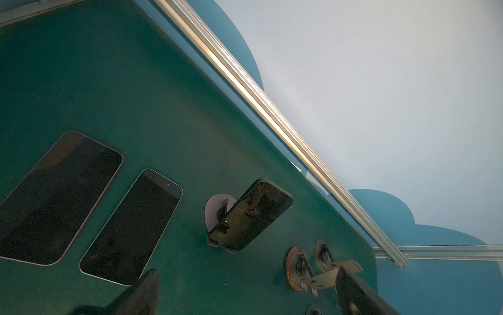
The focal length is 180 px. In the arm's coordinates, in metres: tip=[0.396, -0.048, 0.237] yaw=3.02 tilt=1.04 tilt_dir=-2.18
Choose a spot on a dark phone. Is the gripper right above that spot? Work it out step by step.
Dark phone: at (46, 209)
Going straight down, the gripper lands at: (149, 263)
Gap right in the image ≈ -0.121 m
Gap up in the image ≈ 0.058 m
Image right, in the arm's axes = (cos(yaw), sin(yaw)) = (cos(3.02), sin(3.02)) = (-0.993, 0.121)
Image up, in the arm's axes = (-sin(yaw), cos(yaw)) = (-0.121, -0.993)
Move = gap right × image right + gap up × image up = -0.121 × (-0.993, 0.121) + 0.058 × (-0.121, -0.993) = (0.113, -0.072) m
Goal = tip + move = (0.396, -0.048) + (0.113, -0.072) = (0.509, -0.120) m
Length of the move = √(0.113² + (-0.072)²) = 0.134 m
Lined up (within 0.02 m)? 0.134 ≥ 0.02, so no
